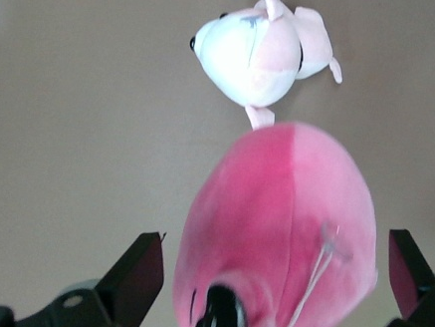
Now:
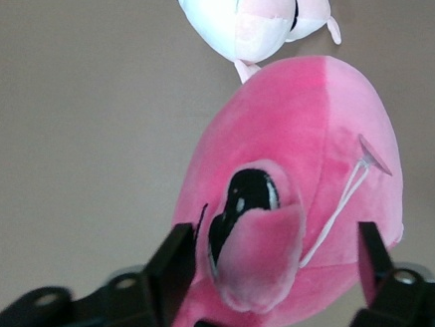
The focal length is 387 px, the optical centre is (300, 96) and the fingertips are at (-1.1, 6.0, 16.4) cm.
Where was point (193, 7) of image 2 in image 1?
[209, 61]
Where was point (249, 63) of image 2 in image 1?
[258, 107]
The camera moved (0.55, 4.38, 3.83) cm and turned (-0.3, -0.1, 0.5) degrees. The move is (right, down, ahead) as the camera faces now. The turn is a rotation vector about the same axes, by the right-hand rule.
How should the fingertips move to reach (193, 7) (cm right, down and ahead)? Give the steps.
Match in image 1: (209, 61)
Lens distortion: small
With the camera's turn undone = (209, 61) rotated by (0.3, 0.1, -0.5) degrees = (209, 60)
Shift in y = 60 − 7 = 53 px
Pixels from centre = 60 − 96 = -36 px
Depth = (focal length × move down − pixels from centre × move ahead) / shift = (387 × 4.38 − (-36) × 3.83) / 53 = (1695.06 − (-137.88)) / 53 = 1832.94 / 53 = 34.6 cm
Right of the camera = (x − centre x) × depth / focal length = (193 − 300) × 34.6 / 387 = -9.6 cm
Down from the camera = (y − centre y) × depth / focal length = (7 − 96) × 34.6 / 387 = -8.0 cm
Offset = (right, down, depth) − fingertips = (-9.6, -8.0, 34.6) − (-1.1, 6.0, 16.4) = (-8.5, -14.0, 18.2) cm
If I closed now, would that point be between the fingertips? no
